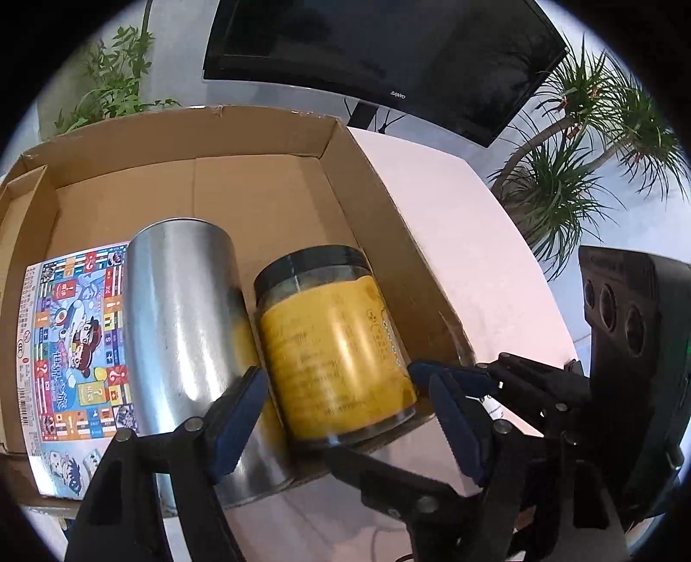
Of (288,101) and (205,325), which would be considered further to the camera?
(288,101)

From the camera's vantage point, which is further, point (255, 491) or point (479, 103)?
point (479, 103)

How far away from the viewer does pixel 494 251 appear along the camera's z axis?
449mm

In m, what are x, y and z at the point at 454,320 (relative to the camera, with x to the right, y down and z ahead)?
(0.089, 0.019, 0.206)

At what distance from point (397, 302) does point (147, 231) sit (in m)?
0.221

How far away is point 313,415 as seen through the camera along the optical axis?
132 mm

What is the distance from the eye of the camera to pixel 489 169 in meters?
1.155

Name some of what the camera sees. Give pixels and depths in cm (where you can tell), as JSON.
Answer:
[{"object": "shiny metal can", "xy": [186, 320], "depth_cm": 11.9}, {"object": "colourful flat game box", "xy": [74, 342]}, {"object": "black monitor", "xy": [380, 52]}, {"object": "cardboard box", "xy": [259, 130], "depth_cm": 27.3}, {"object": "pale pink table", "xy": [454, 208], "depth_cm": 46.2}, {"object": "black lid", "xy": [311, 265], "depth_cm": 14.9}]

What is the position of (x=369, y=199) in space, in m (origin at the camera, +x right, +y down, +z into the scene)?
(0.026, -0.105, 0.275)

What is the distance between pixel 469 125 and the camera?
0.754m

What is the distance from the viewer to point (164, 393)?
10.1 cm

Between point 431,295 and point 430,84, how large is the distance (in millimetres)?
761

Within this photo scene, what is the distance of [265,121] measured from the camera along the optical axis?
0.265 meters

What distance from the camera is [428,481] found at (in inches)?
2.62

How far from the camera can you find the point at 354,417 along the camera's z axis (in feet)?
0.420

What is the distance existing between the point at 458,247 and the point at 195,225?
378 millimetres

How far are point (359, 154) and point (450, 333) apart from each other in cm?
22.0

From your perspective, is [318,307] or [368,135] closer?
[318,307]
